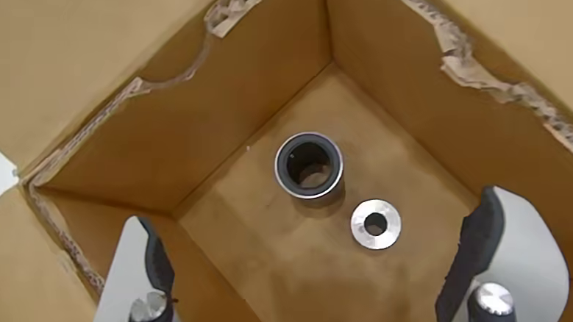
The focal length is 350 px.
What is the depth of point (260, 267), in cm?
32.0
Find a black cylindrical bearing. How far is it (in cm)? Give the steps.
Location: (308, 161)
Edges: (308, 132), (308, 204)
Apparent size = 204 − 132 = 72 px
Actual size ≈ 5.4 cm
Distance = focal length × actual size / apparent size = 350 × 5.4 / 72 = 26.3 cm
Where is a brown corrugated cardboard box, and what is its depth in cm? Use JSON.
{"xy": [485, 7], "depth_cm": 16.9}
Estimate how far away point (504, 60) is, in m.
0.17
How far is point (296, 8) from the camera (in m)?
0.24
